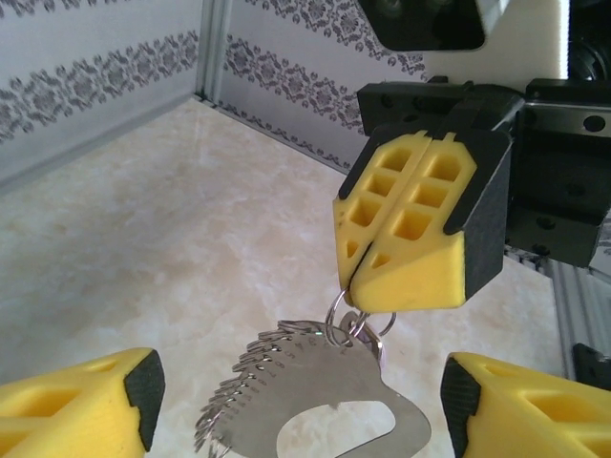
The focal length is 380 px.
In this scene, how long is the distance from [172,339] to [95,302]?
0.283 feet

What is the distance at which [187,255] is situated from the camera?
447 mm

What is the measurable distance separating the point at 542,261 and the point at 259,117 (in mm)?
598

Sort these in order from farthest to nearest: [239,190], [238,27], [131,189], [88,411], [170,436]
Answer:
[238,27] → [239,190] → [131,189] → [170,436] → [88,411]

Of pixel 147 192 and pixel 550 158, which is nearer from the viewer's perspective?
pixel 550 158

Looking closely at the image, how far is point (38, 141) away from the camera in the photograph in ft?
1.601

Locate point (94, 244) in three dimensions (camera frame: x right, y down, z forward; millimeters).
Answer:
(-232, 14, 422)

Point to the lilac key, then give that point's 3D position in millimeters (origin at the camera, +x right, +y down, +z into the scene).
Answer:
(368, 336), at (26, 38, 137)

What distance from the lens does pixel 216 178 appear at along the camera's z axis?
560 millimetres

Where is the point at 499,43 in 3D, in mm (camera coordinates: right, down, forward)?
(71, -67, 131)

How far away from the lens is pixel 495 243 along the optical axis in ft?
0.444

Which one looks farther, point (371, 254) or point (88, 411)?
point (371, 254)

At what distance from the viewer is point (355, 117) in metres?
0.689

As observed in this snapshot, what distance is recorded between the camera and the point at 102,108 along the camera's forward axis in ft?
1.839

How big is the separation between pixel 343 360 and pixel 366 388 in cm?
1.5

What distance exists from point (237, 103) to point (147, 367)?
29.81 inches

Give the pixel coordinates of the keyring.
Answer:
[325, 391]

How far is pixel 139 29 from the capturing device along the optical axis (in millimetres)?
554

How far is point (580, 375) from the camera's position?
1.545 feet
